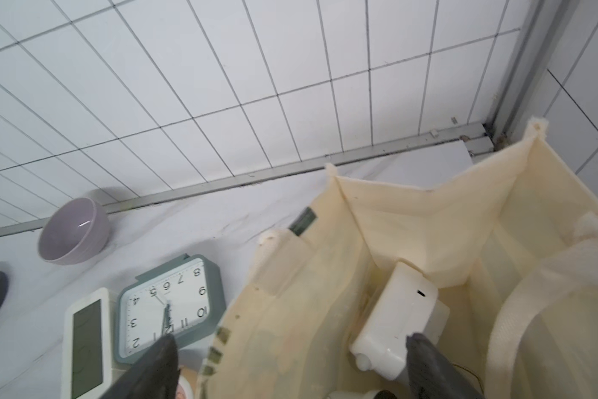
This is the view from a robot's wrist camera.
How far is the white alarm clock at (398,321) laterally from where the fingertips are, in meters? It's 0.085 m to the right.
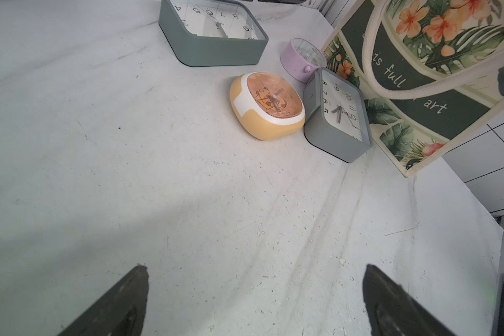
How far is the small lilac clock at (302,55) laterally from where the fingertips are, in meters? It's 0.097 m to the right.
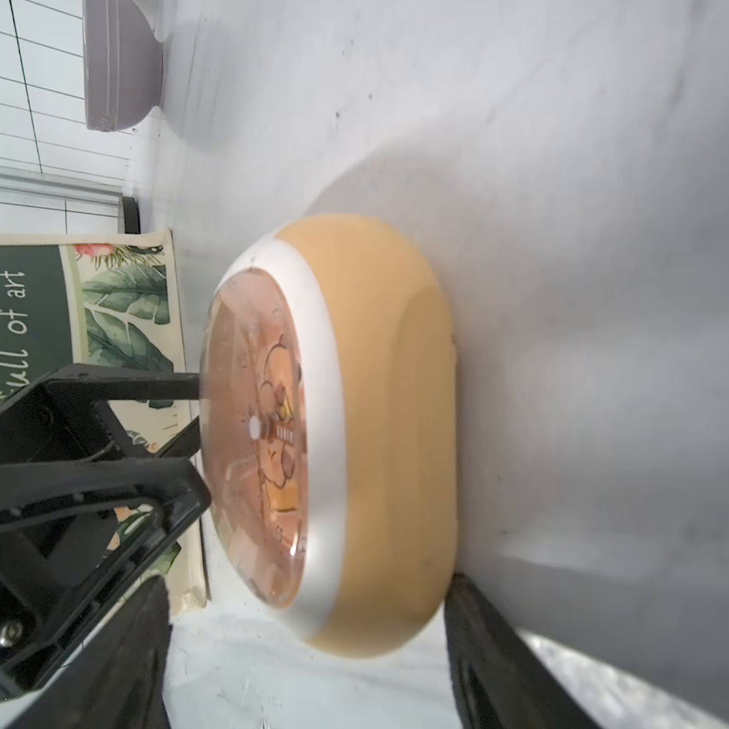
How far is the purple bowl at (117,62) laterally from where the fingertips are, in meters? It's 0.168 m to the left.
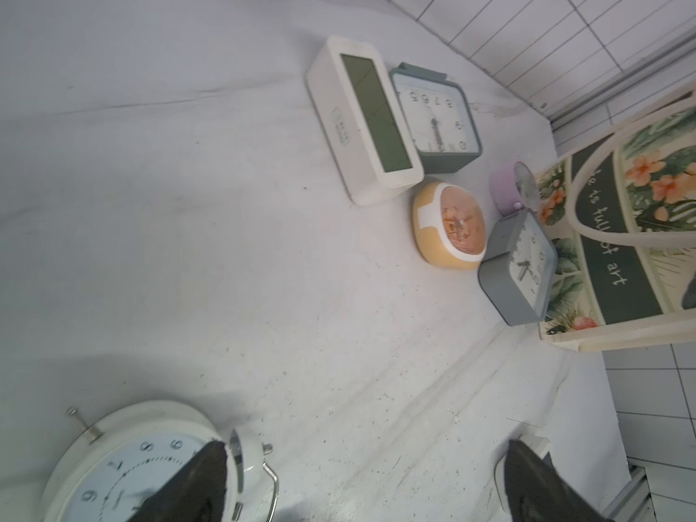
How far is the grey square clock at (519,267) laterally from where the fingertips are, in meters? It's 0.213 m to the right.
